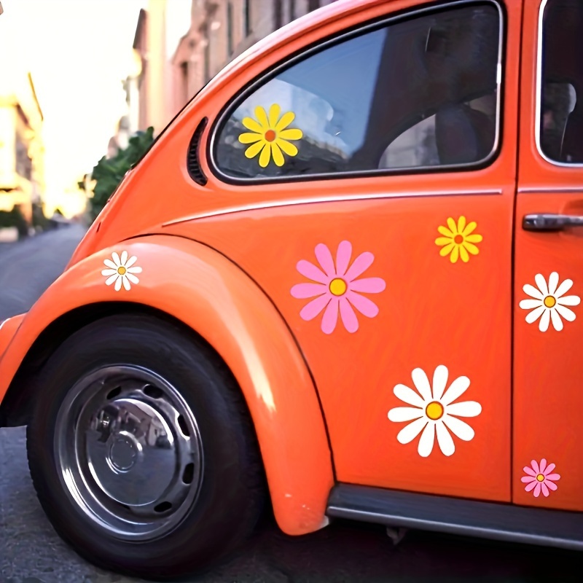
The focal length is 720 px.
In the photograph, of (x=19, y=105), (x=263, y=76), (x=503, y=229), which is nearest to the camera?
(x=503, y=229)

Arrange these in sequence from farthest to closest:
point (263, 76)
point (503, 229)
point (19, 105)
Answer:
point (19, 105), point (263, 76), point (503, 229)

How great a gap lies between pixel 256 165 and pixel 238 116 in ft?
0.63

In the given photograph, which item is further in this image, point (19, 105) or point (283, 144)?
point (19, 105)

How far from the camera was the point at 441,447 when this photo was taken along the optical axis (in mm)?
2072

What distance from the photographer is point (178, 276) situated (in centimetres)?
225

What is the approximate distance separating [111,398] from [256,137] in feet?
3.27

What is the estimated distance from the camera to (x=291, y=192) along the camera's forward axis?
2.26 m

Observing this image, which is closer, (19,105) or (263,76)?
(263,76)

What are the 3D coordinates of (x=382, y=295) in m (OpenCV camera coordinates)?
(0.27, 0.01, 2.11)

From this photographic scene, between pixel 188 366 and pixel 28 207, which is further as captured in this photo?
pixel 28 207

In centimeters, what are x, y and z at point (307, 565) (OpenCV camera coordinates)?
(6, 97, 255)

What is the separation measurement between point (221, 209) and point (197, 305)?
346 mm

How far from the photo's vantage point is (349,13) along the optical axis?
7.40ft

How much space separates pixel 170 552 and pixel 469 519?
933mm

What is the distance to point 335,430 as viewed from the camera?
2162mm

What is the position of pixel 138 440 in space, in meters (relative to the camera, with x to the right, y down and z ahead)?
(-0.50, 0.49, 2.37)

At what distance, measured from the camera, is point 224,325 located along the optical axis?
2.17 m

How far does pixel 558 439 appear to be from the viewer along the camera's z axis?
198 cm

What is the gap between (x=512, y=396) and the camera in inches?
78.8

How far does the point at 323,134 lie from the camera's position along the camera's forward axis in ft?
7.45

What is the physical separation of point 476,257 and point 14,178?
1895 inches

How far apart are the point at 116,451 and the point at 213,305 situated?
25.2 inches
